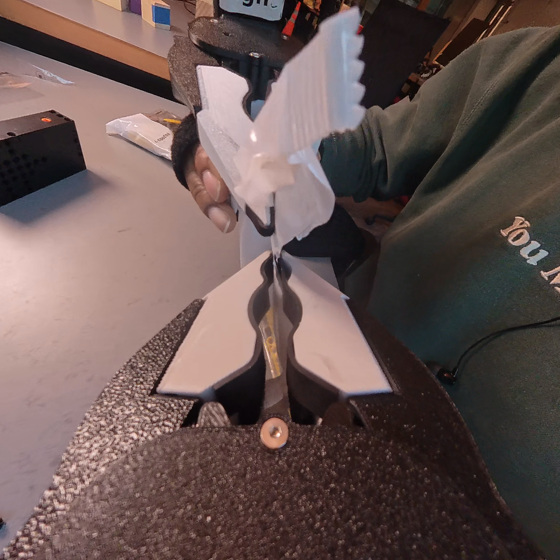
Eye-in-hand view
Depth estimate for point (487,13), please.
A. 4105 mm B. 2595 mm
A.
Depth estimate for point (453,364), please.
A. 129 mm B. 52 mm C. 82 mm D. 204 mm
D.
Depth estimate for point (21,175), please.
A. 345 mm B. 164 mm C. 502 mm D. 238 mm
D.
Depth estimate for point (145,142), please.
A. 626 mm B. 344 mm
B.
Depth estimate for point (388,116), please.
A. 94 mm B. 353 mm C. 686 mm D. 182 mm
B.
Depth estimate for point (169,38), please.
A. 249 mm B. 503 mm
B.
